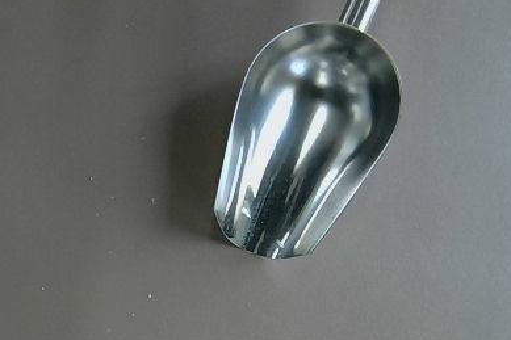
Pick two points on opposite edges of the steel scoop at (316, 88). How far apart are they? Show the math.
Real size: about 9.5 cm
Endpoints: (250, 66), (397, 115)
Apparent size = sqrt((397 - 250)^2 + (115 - 66)^2) = 155 px
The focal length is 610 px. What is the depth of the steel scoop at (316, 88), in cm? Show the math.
Depth = focal length * real size / apparent size = 610 * 9.5 / 155 = 37.4 cm
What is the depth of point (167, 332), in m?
0.403
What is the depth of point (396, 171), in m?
0.413
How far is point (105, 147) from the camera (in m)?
0.410
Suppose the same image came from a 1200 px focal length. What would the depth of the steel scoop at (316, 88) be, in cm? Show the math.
Depth = focal length * real size / apparent size = 1200 * 9.5 / 155 = 73.5 cm
